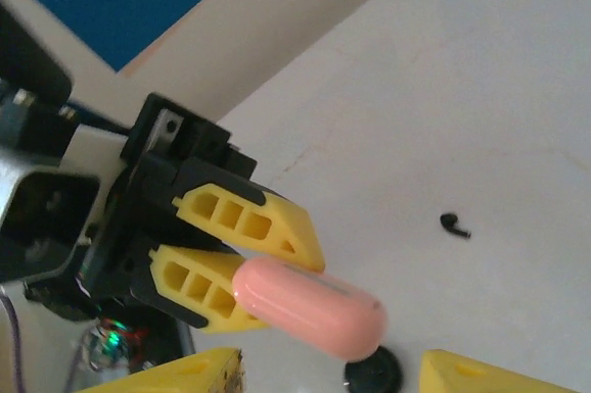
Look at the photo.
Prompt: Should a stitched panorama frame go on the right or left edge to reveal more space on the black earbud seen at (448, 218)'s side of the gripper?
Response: right

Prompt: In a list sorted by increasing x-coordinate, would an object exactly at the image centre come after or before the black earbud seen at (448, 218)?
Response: before

